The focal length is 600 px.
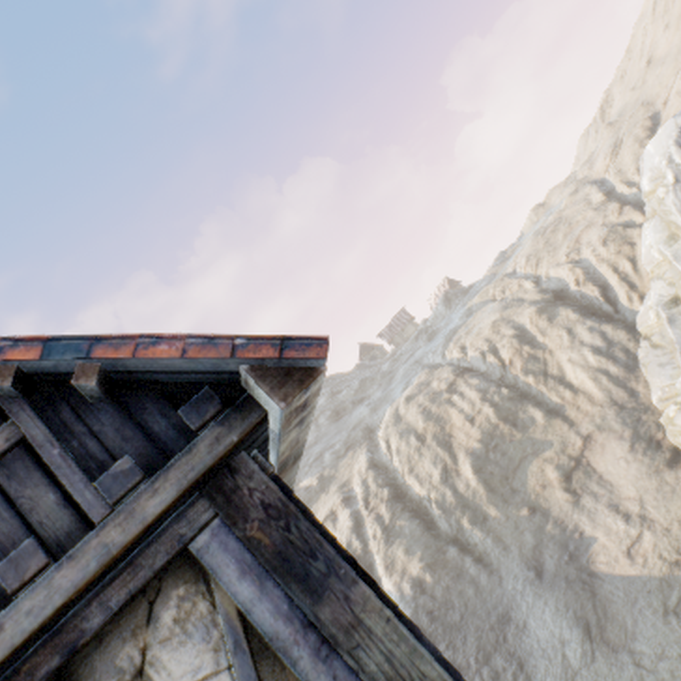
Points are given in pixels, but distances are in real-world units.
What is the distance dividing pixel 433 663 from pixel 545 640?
24.6 m

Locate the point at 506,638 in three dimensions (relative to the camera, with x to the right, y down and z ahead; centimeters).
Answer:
(663, 1156, 2537)

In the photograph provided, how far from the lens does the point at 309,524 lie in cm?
272

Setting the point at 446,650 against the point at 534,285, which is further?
the point at 534,285

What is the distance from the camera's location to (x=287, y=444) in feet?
10.6

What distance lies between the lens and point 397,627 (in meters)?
2.62

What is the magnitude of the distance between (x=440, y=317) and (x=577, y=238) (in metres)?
33.4

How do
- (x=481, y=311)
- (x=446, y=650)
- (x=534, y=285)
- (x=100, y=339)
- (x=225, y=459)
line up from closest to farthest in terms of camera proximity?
(x=100, y=339), (x=225, y=459), (x=446, y=650), (x=534, y=285), (x=481, y=311)

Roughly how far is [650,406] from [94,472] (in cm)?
2985

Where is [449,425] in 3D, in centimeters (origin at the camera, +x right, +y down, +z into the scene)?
(709, 516, 3917)

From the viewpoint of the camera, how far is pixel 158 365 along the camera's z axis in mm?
2458

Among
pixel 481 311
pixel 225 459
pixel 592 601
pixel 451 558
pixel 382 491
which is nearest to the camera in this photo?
pixel 225 459

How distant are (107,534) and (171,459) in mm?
343

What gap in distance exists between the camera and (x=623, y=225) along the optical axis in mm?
37060

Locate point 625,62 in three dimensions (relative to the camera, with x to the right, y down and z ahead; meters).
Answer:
(34.04, -33.15, 66.05)

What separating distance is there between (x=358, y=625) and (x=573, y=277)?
131 feet

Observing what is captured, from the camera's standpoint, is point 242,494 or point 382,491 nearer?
point 242,494

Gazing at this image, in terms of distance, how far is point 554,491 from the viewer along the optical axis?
29167 mm

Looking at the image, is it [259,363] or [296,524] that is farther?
[296,524]

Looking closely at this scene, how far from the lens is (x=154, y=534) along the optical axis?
8.52ft

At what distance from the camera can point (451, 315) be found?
2806 inches

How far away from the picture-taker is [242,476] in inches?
109

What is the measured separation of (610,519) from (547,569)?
134 inches
